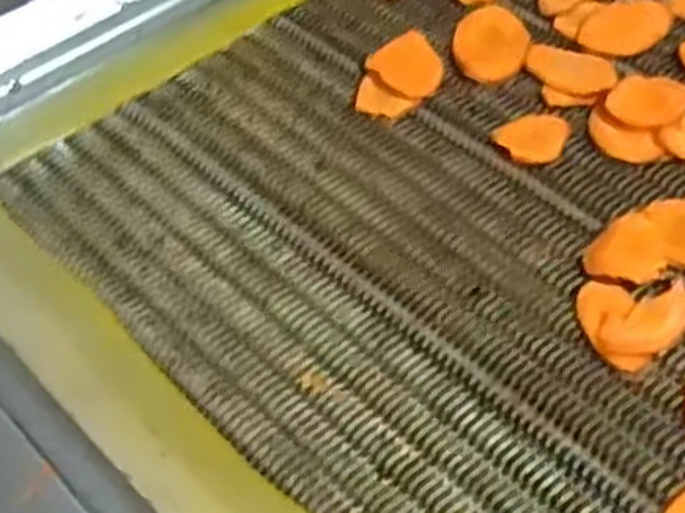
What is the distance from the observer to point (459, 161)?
583 millimetres

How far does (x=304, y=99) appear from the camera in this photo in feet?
2.025

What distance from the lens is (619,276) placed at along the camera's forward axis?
0.519 meters

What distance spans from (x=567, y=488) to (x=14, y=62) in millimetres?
388

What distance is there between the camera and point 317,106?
2.013 feet

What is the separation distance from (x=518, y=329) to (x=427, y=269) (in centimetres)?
5.8

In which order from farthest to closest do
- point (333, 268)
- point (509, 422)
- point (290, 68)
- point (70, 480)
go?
point (290, 68)
point (333, 268)
point (509, 422)
point (70, 480)

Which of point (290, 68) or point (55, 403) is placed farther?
point (290, 68)

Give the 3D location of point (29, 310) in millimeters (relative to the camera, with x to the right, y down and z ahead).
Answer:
(-150, 26, 487)

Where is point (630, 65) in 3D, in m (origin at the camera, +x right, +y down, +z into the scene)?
(0.175, -0.117, 0.630)

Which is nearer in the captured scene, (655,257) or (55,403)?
(55,403)

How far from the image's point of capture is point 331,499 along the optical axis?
1.526ft

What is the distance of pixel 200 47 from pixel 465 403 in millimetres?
305

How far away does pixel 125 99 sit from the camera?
629 millimetres

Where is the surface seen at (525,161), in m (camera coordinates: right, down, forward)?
(0.102, -0.053, 0.577)

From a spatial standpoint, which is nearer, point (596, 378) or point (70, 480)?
point (70, 480)

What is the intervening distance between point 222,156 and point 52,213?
10.1 cm

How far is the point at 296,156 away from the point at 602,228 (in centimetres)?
17.4

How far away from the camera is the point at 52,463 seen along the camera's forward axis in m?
0.412

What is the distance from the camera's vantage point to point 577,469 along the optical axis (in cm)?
46.6

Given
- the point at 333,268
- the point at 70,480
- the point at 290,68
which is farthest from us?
the point at 290,68

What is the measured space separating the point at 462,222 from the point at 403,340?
0.080m

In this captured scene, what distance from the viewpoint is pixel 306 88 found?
2.046 feet
